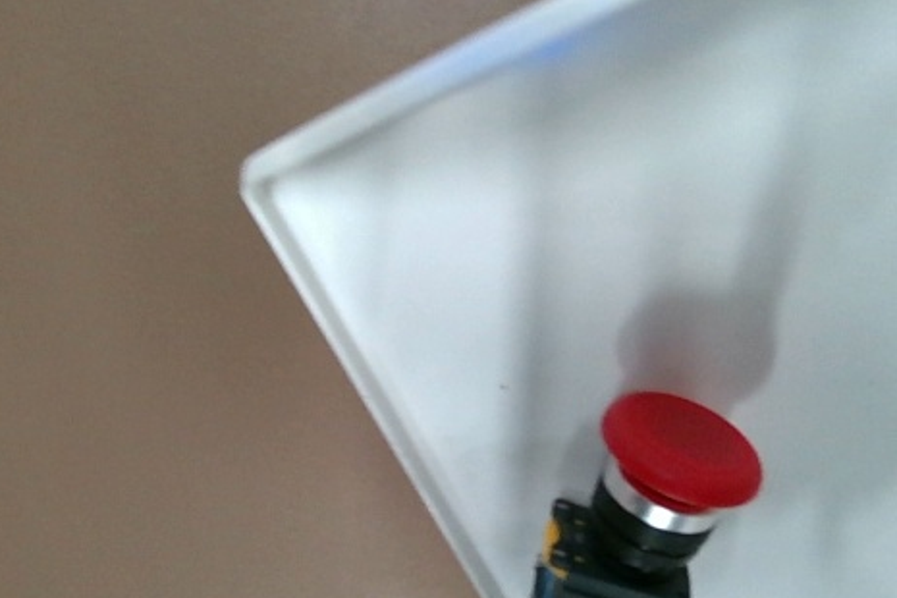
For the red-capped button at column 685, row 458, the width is 0.04 m.
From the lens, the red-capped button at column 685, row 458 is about 0.17 m away.
